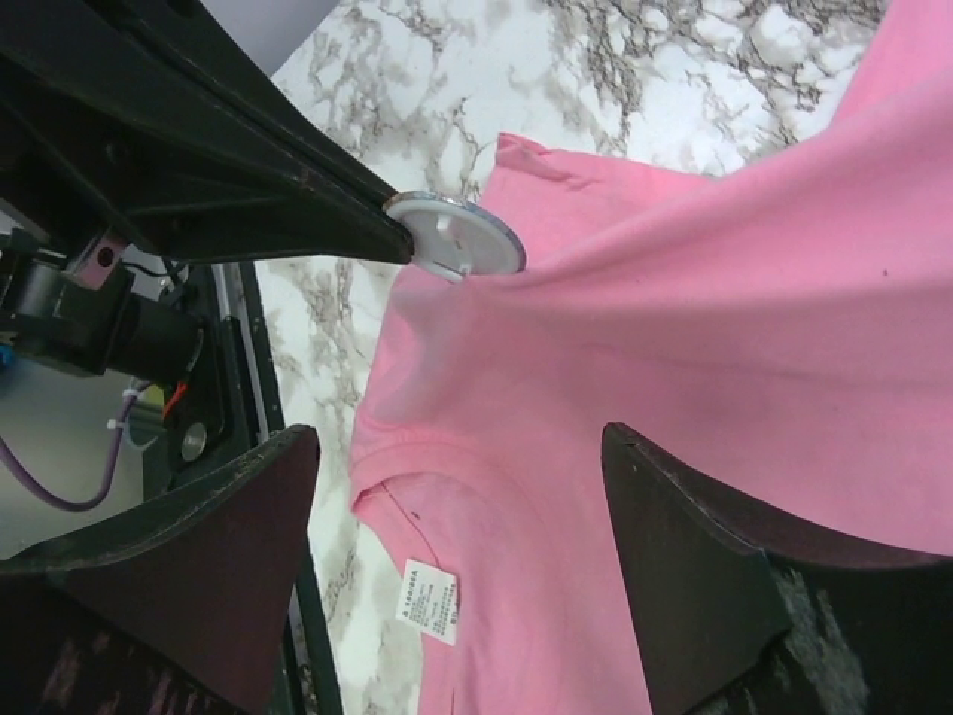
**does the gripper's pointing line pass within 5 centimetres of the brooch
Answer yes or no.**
Yes.

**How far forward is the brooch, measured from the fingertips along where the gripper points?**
Looks like 4.8 centimetres.

